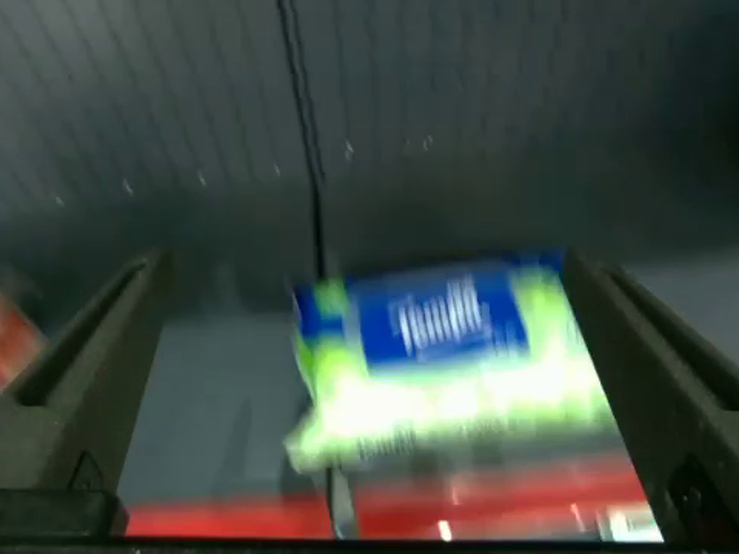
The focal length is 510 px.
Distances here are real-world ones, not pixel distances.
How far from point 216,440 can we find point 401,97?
30.3 cm

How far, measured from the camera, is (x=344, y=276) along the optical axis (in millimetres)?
410

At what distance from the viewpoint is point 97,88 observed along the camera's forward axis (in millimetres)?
380

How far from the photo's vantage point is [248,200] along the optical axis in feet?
1.541

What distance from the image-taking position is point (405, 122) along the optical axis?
43.9 cm

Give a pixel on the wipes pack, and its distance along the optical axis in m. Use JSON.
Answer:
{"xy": [453, 362], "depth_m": 0.301}

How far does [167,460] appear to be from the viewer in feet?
1.061

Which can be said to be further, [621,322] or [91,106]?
[91,106]

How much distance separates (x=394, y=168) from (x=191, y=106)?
18.7cm

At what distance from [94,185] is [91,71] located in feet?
0.379

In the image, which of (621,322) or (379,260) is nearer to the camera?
(621,322)

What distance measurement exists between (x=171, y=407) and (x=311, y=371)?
0.110m

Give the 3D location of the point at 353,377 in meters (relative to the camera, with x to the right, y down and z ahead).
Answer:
(-0.010, 0.061, 0.305)

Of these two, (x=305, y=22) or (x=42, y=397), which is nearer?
(x=42, y=397)

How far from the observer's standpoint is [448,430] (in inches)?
11.62

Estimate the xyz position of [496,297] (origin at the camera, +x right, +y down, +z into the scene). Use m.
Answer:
(0.080, 0.013, 0.327)

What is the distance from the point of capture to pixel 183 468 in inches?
12.61

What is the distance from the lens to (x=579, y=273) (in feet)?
0.392
